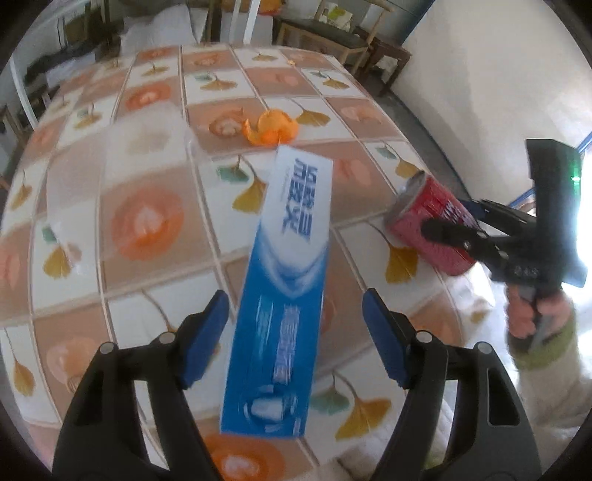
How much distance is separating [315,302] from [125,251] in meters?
0.147

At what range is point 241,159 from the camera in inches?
8.05

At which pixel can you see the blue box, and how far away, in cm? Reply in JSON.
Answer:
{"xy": [281, 296], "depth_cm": 12.1}

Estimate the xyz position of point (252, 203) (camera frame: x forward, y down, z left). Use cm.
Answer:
(18.7, -2.7, 3.8)

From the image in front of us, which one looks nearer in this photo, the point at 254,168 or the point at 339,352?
the point at 339,352

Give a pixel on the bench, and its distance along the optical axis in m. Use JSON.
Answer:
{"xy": [148, 222], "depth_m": 0.155}

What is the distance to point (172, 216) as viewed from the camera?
6.42 inches

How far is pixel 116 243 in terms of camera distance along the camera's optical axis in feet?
0.458

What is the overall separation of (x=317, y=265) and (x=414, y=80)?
1.876 metres

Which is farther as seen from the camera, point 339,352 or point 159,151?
point 159,151

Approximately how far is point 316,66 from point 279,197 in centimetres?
36.7

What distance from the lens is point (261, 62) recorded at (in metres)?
0.312

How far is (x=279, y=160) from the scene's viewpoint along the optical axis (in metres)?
0.167

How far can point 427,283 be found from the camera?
0.198 m

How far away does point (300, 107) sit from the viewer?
26.9 centimetres

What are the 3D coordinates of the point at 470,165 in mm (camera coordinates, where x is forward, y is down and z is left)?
(1115, -452, -1136)

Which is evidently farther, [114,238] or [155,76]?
[155,76]

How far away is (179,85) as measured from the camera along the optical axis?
9.40 inches

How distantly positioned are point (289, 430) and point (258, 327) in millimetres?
57
